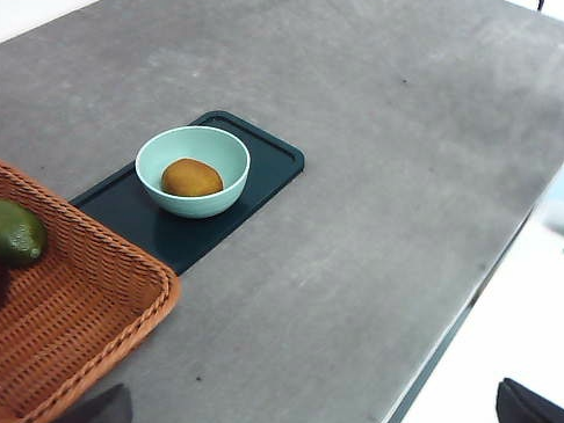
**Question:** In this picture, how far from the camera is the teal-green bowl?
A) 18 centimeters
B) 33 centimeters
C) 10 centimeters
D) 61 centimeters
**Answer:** D)

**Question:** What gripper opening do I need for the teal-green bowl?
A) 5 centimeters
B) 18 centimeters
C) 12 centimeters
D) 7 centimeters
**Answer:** C)

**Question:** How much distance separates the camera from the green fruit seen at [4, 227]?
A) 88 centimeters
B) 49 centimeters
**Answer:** B)

